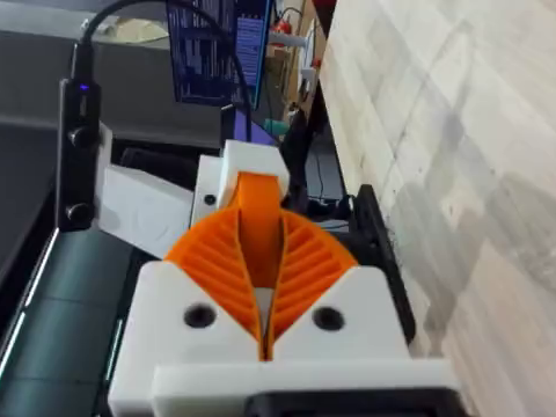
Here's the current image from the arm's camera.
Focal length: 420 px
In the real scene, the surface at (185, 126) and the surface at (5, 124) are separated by 1.2 metres, point to point.
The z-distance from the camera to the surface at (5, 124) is 2.6 metres.
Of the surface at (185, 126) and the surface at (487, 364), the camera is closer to the surface at (487, 364).
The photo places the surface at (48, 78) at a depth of 2.4 metres.
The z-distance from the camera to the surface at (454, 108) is 0.3 metres.
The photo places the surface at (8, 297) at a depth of 2.1 metres.
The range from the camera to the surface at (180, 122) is 2.7 metres.
